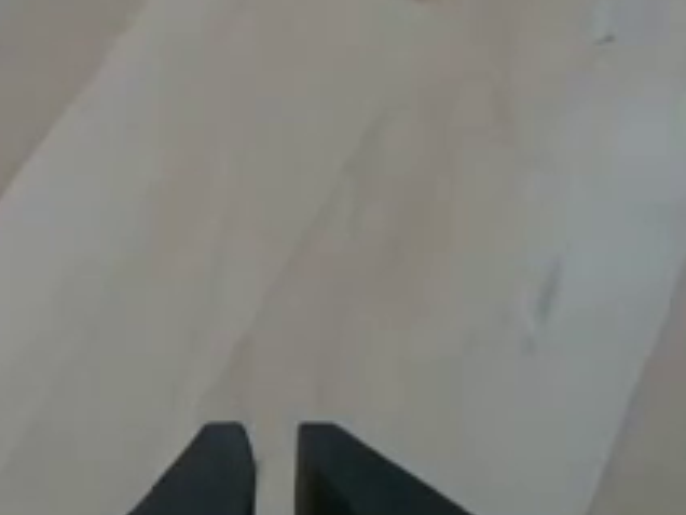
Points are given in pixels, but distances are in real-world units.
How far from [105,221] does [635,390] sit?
79 millimetres

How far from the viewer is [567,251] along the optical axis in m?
0.151

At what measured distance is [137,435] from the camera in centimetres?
13.9

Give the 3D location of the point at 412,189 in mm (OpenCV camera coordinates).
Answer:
(9, -10, 159)

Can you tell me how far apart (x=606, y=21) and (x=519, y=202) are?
0.038 metres

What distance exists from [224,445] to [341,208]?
2.60 inches

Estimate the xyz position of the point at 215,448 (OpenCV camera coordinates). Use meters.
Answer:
(-0.012, 0.018, 0.096)

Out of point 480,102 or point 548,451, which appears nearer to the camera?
point 548,451

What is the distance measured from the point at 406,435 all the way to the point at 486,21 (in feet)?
0.241

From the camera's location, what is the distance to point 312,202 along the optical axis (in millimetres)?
159

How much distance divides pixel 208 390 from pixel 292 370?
0.46 inches

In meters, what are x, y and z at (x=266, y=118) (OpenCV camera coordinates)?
(-0.013, -0.022, 0.168)

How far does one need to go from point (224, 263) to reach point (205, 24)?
50 mm

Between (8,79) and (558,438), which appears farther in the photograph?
(8,79)

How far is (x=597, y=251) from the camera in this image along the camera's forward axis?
151 mm

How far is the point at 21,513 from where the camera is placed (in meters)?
0.134

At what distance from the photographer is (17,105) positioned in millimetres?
174

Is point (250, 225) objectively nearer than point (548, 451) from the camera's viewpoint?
No

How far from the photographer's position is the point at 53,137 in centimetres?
17.0

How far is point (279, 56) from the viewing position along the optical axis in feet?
0.574

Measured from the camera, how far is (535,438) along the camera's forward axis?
0.136 m
